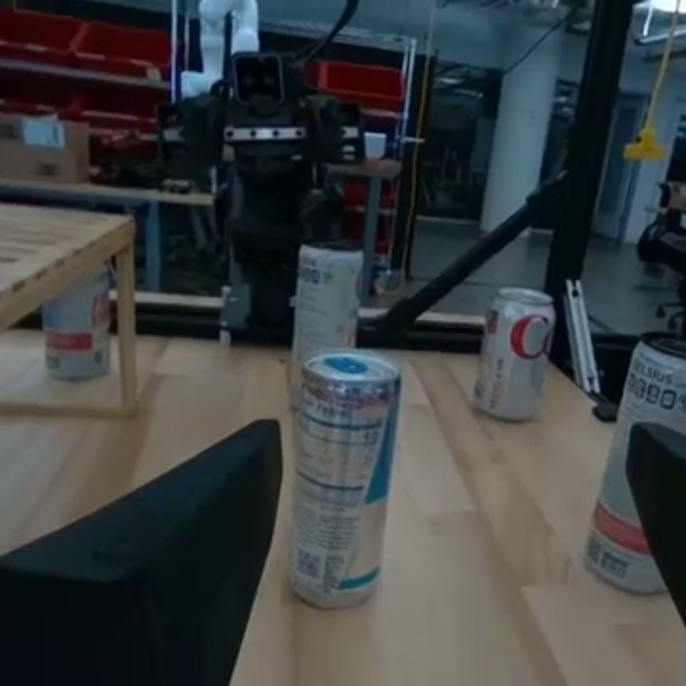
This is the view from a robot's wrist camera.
Input: How far is the blue-and-silver can displaced sideways from the gripper fingers, in millimeters?
Output: left: 47
Input: image from the wrist: is it up or down to get on the blue-and-silver can
Output: down
Input: If the gripper moves 100 millimetres in the direction it points, is it still short of the blue-and-silver can, or not? Return a boolean.
Output: true
